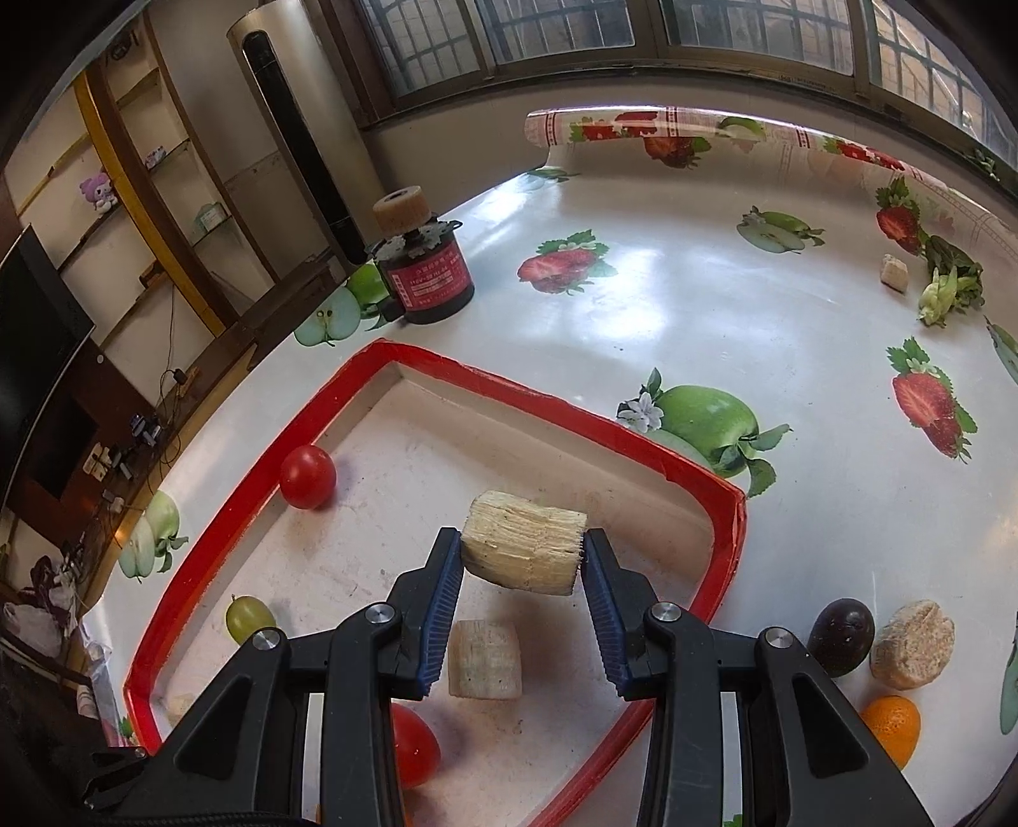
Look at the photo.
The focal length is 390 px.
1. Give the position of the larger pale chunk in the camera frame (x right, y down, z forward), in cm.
(0.1, 3.3, 11.3)
